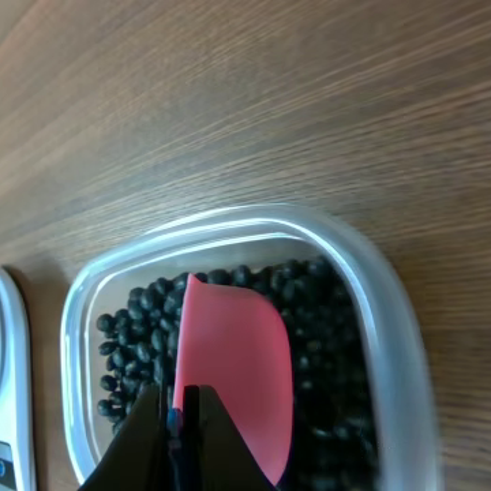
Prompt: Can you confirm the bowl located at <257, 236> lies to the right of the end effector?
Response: Yes.

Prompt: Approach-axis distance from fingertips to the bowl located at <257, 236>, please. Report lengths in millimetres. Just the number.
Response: 65

